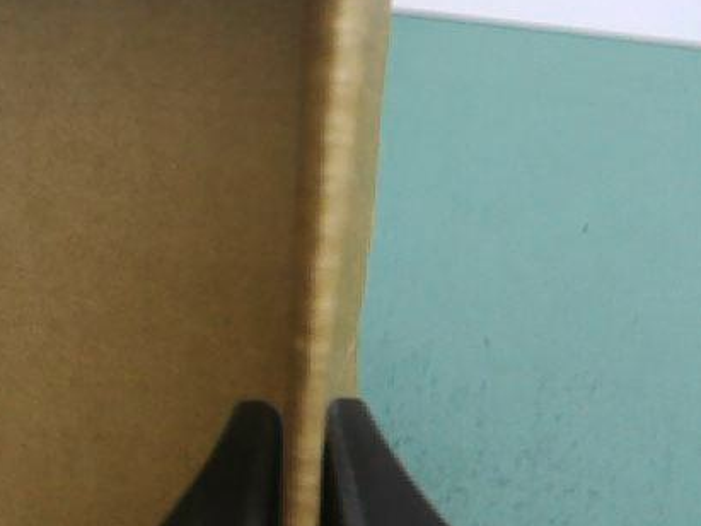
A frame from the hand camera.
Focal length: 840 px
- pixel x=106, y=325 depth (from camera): 17.8 cm
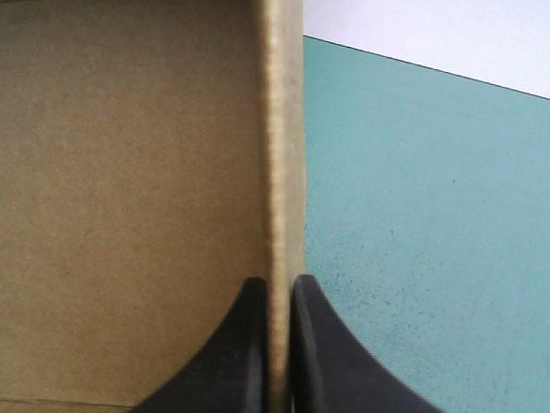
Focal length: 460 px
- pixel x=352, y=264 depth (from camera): 44.5 cm
